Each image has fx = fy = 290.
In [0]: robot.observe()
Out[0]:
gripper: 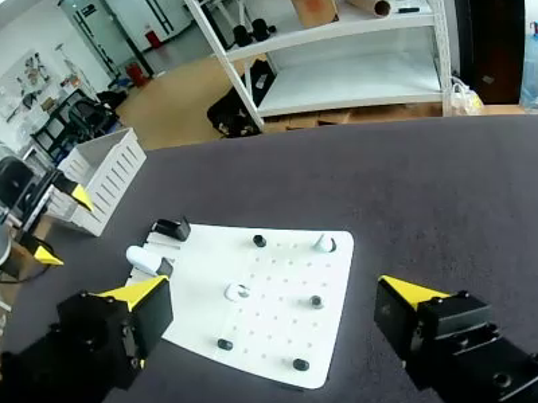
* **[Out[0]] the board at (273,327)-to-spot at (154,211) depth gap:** 7.9 inches.
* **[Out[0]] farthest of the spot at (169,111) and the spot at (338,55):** The spot at (169,111).
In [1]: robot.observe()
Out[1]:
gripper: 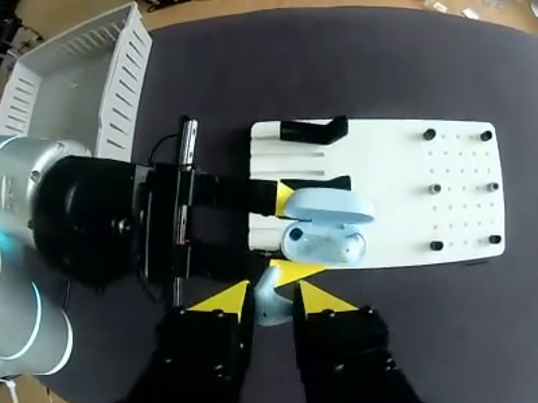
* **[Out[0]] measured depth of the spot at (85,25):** 132.2 inches.
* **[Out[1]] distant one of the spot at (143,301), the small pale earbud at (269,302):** The spot at (143,301).
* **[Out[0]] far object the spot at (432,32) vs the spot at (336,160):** The spot at (432,32).
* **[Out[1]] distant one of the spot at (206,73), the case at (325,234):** The spot at (206,73).
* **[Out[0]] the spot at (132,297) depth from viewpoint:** 3.3 inches.
